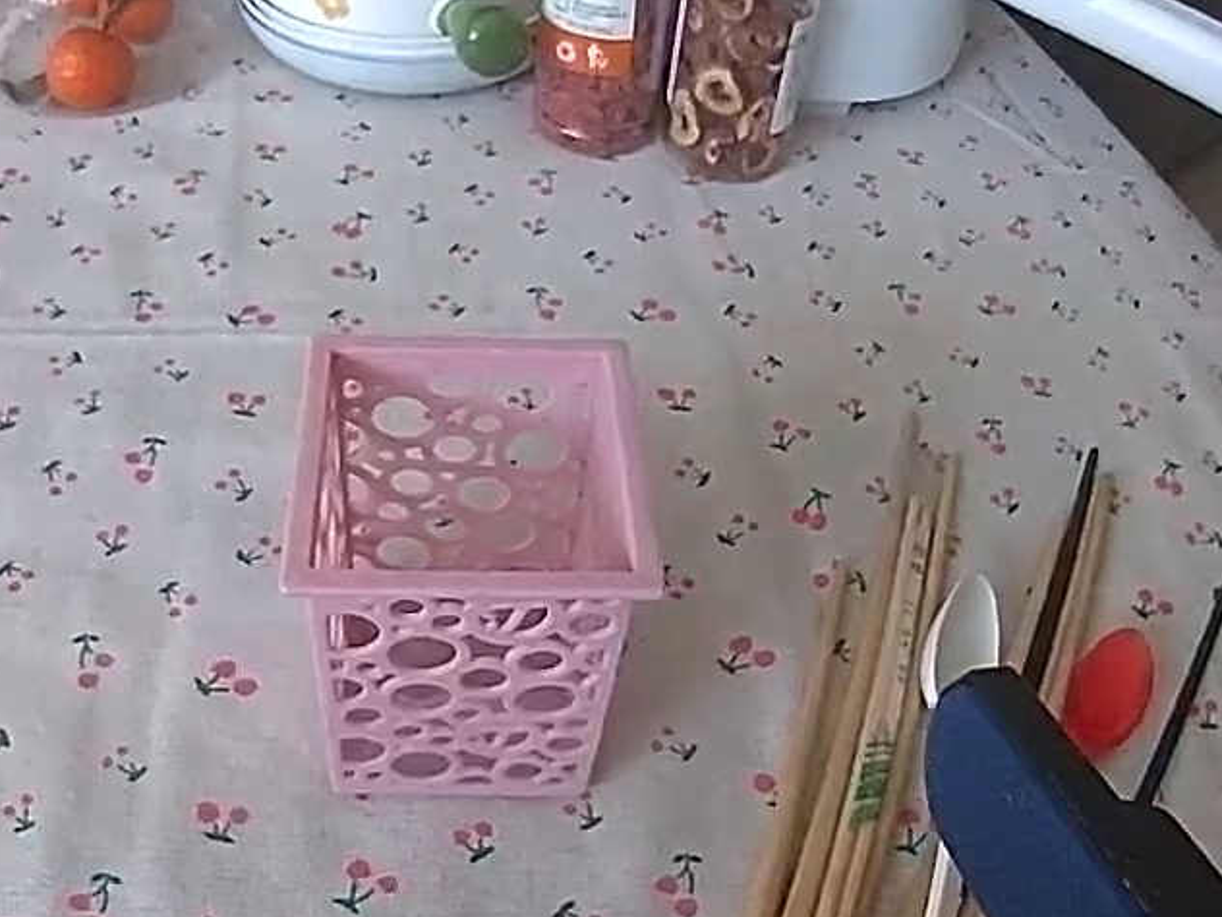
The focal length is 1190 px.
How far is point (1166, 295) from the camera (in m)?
0.471
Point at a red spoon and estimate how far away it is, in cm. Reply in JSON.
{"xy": [1118, 674], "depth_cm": 31.5}
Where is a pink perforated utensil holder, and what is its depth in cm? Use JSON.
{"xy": [463, 629], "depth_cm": 24.8}
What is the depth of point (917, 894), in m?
0.273
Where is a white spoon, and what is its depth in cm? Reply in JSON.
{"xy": [958, 621], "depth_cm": 32.9}
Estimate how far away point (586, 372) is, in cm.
29.0
